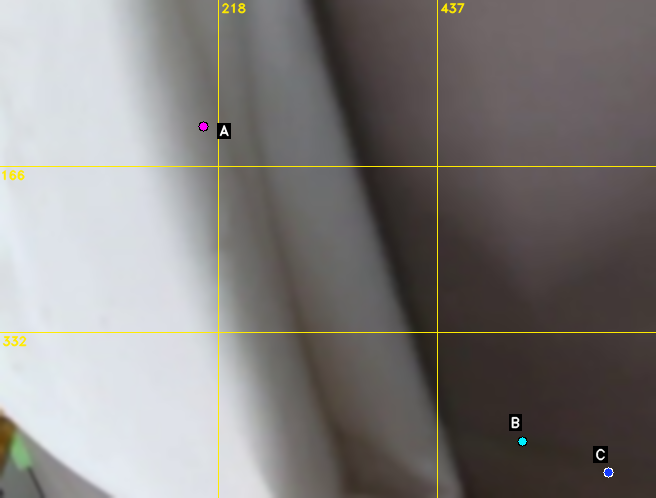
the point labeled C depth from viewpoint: 6 cm
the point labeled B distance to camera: 7 cm
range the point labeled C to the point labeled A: 6 cm
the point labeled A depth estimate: 7 cm
